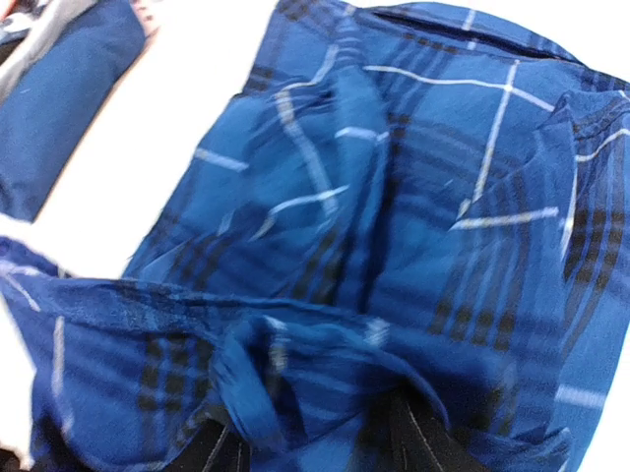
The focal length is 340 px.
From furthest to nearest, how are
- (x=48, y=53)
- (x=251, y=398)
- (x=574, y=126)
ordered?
(x=48, y=53)
(x=574, y=126)
(x=251, y=398)

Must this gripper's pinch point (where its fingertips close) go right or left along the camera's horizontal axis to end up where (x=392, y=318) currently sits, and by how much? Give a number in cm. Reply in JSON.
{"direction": "right", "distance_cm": 2.7}

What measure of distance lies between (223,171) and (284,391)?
128 mm

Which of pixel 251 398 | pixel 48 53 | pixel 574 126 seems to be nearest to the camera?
pixel 251 398

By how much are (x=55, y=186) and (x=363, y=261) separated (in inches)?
13.58

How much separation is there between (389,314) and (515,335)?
0.048 meters

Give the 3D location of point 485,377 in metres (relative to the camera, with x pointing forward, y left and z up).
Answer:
(0.099, -0.058, -0.049)

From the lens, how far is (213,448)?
0.062 meters

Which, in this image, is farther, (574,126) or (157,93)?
(157,93)

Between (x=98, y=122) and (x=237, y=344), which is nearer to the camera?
(x=237, y=344)

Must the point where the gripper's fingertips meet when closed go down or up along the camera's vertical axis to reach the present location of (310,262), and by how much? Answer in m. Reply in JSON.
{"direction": "up", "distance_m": 0.043}

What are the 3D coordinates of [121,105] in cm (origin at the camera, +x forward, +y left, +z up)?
(29.6, 20.6, 13.7)

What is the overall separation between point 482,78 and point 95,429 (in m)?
0.283

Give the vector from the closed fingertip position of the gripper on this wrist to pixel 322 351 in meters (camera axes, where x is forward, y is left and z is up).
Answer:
(0.013, -0.001, 0.014)

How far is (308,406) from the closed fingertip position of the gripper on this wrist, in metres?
0.012

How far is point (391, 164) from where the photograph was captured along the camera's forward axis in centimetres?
15.5

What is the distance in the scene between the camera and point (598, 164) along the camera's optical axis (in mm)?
115

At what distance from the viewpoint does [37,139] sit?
9.99 inches

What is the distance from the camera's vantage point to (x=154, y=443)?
0.422ft

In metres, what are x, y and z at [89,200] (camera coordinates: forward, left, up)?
(0.251, 0.202, 0.031)

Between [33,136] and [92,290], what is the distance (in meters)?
0.237

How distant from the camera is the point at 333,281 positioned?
120mm

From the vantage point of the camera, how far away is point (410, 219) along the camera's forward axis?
14.7 cm

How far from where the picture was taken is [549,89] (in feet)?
0.446

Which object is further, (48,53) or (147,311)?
(48,53)

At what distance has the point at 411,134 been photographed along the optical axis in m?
0.155

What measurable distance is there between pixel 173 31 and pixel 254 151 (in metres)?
0.292
